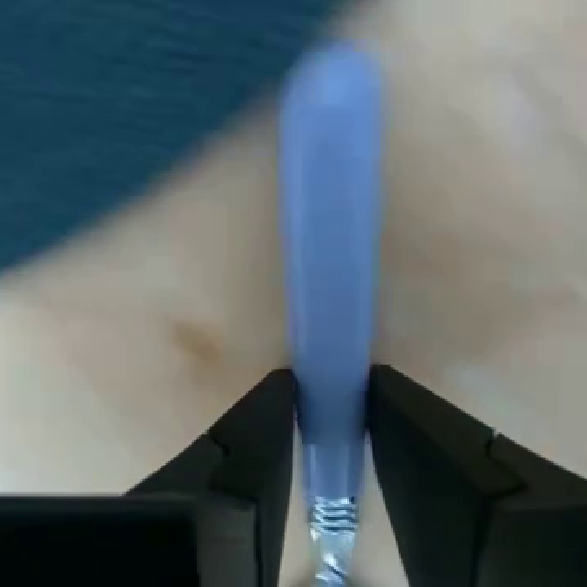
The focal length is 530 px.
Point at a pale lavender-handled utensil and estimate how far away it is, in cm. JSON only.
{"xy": [328, 245], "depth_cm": 9.2}
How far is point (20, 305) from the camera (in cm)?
11.1
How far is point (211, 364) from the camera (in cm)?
11.2
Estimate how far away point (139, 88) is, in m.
0.092
